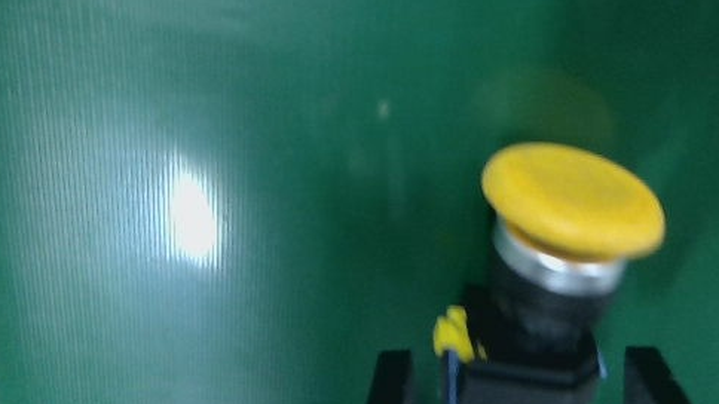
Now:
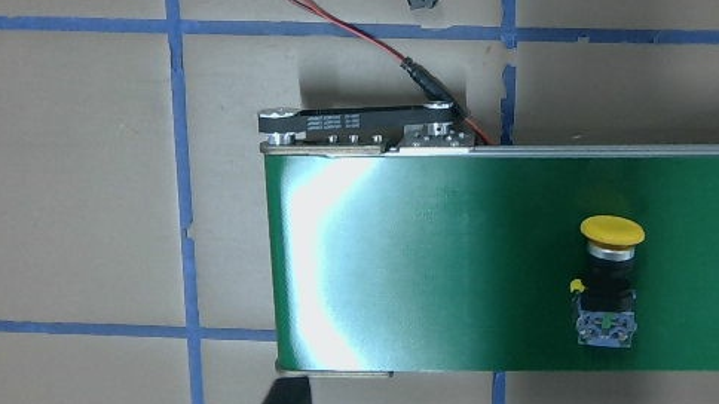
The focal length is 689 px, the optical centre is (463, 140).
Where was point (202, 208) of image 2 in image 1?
out of view
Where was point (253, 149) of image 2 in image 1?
out of view
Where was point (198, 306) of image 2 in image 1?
out of view
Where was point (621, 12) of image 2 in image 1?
out of view
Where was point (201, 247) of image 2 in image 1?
out of view
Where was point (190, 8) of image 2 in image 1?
out of view
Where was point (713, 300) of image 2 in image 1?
out of view
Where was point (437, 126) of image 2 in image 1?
out of view
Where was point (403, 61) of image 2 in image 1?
out of view
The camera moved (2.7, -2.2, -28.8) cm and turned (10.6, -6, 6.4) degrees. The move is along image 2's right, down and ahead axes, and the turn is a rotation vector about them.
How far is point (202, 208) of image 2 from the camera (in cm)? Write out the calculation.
In image 1: out of view, so can't triangulate
Estimated depth: about 52.0 cm
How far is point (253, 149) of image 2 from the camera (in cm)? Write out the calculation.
In image 1: out of view, so can't triangulate
Estimated depth: about 51.0 cm
